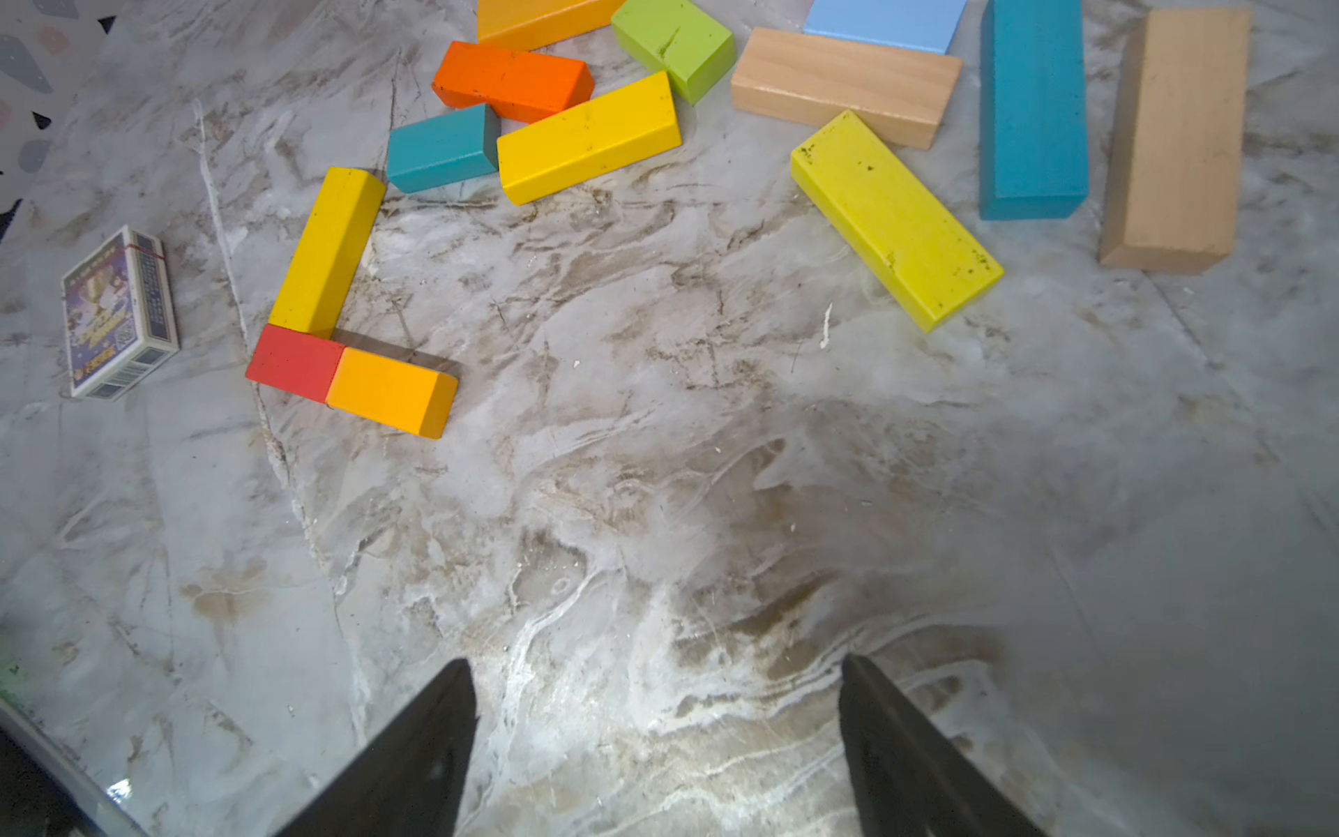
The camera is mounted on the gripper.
1. The short red block seen at (295, 361) is how far from the long yellow wooden block seen at (314, 291) (metres)? A rough figure will do.
0.04 m.
2. How long is it, the long yellow wooden block seen at (314, 291)?
a: 0.04 m b: 0.09 m
b
3. Along the viewing direction, how far away is the long yellow wooden block seen at (314, 291)?
a: 0.25 m b: 1.15 m c: 0.54 m
a
